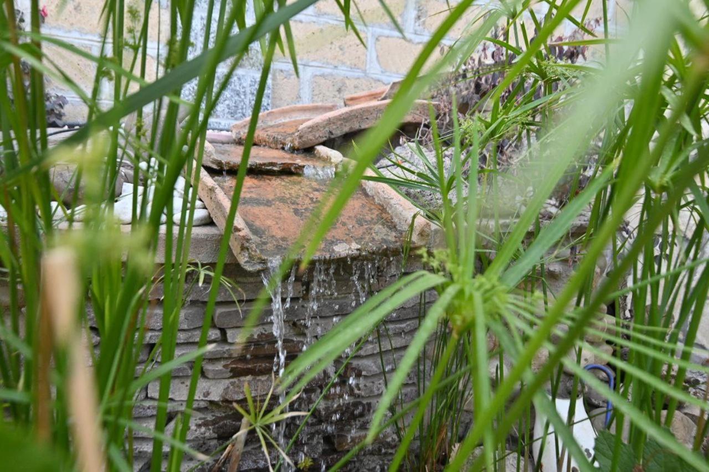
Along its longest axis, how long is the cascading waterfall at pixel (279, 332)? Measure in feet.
1.1
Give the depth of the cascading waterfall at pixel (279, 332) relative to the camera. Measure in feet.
4.6
